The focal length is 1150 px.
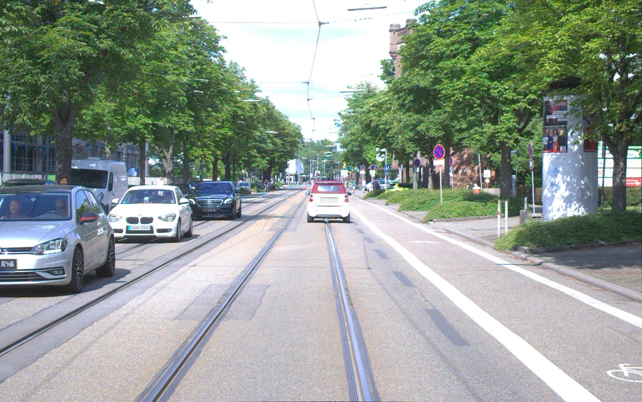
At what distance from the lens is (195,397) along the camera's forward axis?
26.5ft

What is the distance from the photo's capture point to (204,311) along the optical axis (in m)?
13.1

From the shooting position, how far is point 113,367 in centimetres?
925

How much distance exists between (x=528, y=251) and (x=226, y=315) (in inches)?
539

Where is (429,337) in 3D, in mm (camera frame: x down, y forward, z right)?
(1358, 11142, 1074)

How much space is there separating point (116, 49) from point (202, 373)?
3178 cm

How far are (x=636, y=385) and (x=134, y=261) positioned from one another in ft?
44.3

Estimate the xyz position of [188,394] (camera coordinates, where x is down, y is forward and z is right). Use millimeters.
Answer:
(1406, 8227, -938)

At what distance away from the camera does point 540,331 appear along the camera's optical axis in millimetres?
11875

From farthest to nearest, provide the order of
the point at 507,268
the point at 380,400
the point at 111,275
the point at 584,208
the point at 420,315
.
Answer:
the point at 584,208, the point at 507,268, the point at 111,275, the point at 420,315, the point at 380,400

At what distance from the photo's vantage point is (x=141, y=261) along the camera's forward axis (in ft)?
69.0

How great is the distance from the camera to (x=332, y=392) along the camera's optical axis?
8232mm

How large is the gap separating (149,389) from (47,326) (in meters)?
3.75

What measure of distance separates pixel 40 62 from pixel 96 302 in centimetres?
2300

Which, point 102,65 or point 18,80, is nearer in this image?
point 18,80

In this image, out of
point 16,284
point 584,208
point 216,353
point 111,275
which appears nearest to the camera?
point 216,353

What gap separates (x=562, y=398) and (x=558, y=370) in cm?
125

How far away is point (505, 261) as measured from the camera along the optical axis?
22642mm

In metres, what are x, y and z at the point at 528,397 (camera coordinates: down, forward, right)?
(1.42, 8.19, 1.50)

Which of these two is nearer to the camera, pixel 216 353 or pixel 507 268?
pixel 216 353

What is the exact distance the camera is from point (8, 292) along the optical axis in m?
15.2

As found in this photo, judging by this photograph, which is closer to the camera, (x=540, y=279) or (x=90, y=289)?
(x=90, y=289)

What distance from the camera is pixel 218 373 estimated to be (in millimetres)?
8987
